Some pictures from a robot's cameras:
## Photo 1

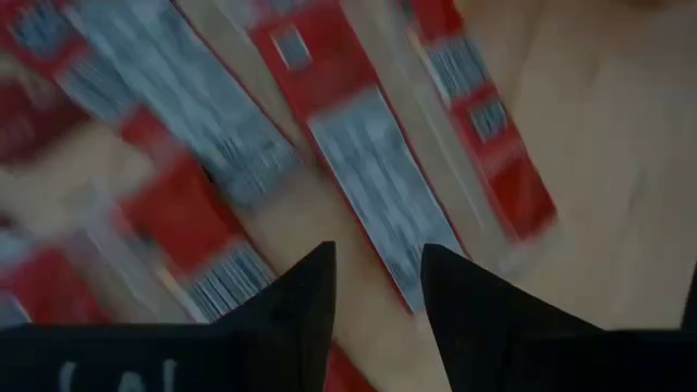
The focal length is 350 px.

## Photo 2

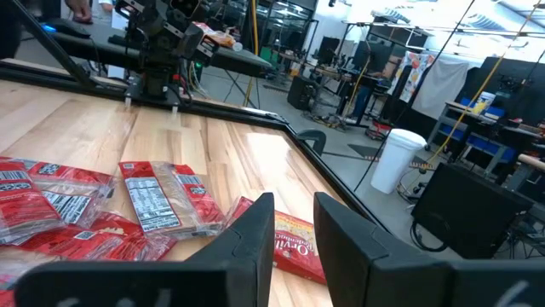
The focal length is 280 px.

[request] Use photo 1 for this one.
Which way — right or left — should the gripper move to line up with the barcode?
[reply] Left
